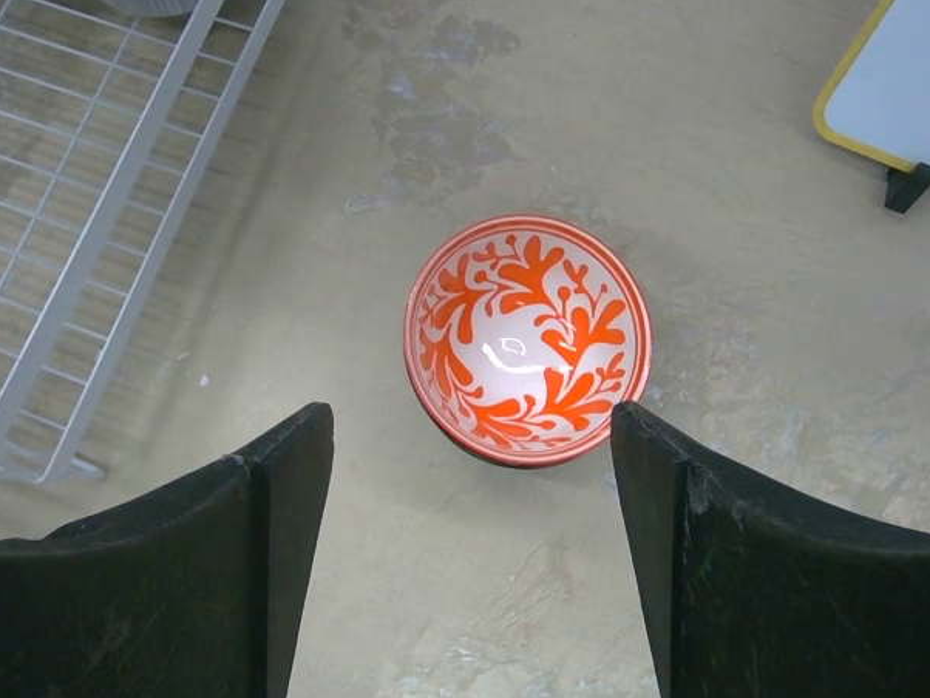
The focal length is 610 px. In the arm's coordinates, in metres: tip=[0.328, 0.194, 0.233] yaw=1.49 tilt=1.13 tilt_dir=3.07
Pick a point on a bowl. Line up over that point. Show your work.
Bowl: at (529, 323)
Where the gripper would land: (482, 451)
Offset right in the image: about 0.023 m
Offset up in the image: about 0.070 m
Image right, in the arm's axes = (cos(yaw), sin(yaw)) = (cos(1.49), sin(1.49)) = (0.081, 0.997)
Image up, in the arm's axes = (-sin(yaw), cos(yaw)) = (-0.997, 0.081)
Move = offset right * image right + offset up * image up = 0.023 * (0.081, 0.997) + 0.070 * (-0.997, 0.081) = (-0.068, 0.029) m
Goal = tip + move = (0.328, 0.194) + (-0.068, 0.029) = (0.260, 0.223) m
Distance to move = sqrt((-0.068)^2 + 0.029^2) = 0.074 m
Lined up to begin with (within 0.02 m)? 0.074 >= 0.02, so no
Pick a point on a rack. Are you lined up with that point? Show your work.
Rack: at (102, 107)
Where the gripper would land: (482, 451)
Offset right in the image: about -0.265 m
Offset up in the image: about 0.247 m
Image right, in the arm's axes = (cos(yaw), sin(yaw)) = (cos(1.49), sin(1.49)) = (0.081, 0.997)
Image up, in the arm's axes = (-sin(yaw), cos(yaw)) = (-0.997, 0.081)
Move = offset right * image right + offset up * image up = -0.265 * (0.081, 0.997) + 0.247 * (-0.997, 0.081) = (-0.268, -0.244) m
Goal = tip + move = (0.328, 0.194) + (-0.268, -0.244) = (0.060, -0.050) m
Distance to move = sqrt((-0.268)^2 + (-0.244)^2) = 0.362 m
Lined up (within 0.02 m)? 0.362 >= 0.02, so no
